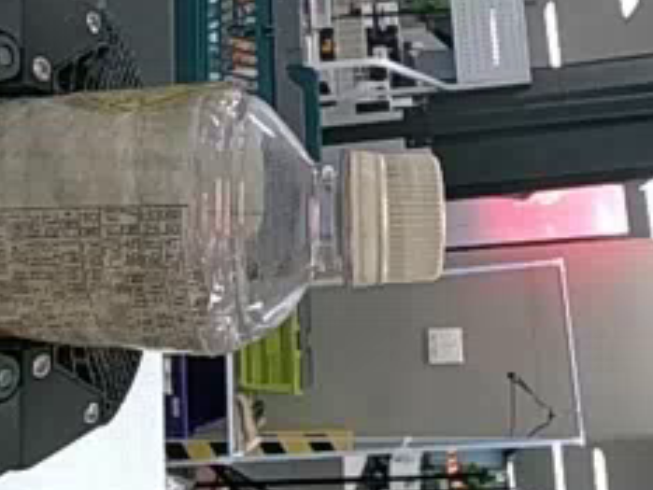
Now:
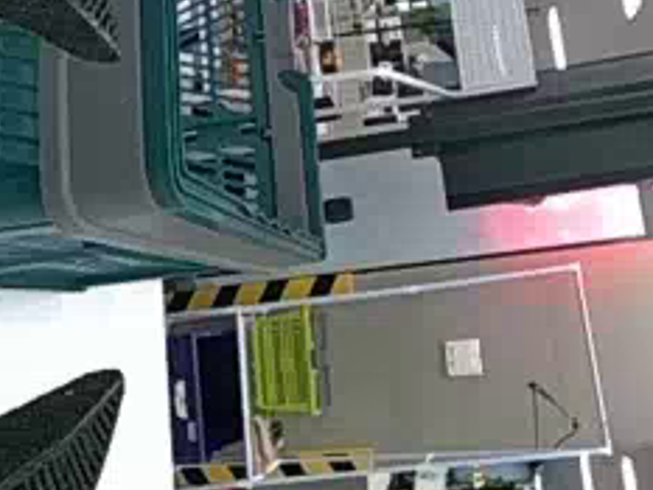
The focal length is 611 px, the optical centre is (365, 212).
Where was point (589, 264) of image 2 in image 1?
[572, 260]
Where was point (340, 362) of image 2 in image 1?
[323, 345]
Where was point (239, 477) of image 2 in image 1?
[220, 453]
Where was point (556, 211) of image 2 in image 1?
[542, 206]
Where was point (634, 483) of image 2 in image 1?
[604, 473]
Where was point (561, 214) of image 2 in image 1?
[548, 209]
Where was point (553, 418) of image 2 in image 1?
[530, 408]
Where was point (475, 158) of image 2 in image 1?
[467, 151]
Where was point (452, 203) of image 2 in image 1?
[448, 193]
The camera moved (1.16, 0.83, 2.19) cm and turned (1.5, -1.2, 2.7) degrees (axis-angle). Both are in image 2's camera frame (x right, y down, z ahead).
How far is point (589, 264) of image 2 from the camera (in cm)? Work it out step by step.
Same point in image 1: (572, 260)
Lens distortion: small
Without the rotation = (572, 260) rotated by (-1.5, 1.2, -2.7) degrees = (589, 266)
Shift in y = 266 - 264 = 2 px, too small to triangulate
Depth ≈ 216.3 cm
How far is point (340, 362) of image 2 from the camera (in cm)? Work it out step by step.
Same point in image 1: (323, 345)
Lens distortion: small
Without the rotation = (323, 345) rotated by (-1.5, 1.2, -2.7) degrees = (342, 363)
Shift in x = 342 - 340 = 2 px, too small to triangulate
Depth ≈ 223.7 cm
